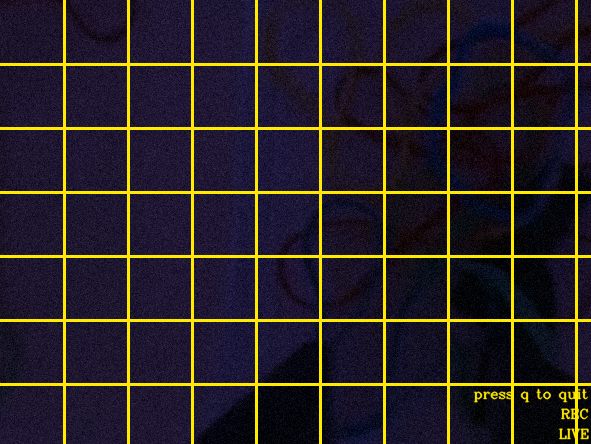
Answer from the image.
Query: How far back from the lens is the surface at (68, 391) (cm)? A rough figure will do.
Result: 28 cm
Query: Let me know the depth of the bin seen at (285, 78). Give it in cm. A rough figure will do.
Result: 30 cm
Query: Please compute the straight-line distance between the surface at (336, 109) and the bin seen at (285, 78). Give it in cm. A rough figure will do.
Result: 2 cm
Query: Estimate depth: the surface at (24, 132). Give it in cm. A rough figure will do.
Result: 30 cm
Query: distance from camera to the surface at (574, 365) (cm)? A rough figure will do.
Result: 28 cm
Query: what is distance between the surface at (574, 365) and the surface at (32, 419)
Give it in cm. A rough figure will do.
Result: 18 cm
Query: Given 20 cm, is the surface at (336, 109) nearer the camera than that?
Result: No
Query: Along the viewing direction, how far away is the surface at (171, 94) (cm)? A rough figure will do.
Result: 30 cm
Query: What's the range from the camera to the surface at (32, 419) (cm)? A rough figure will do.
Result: 28 cm
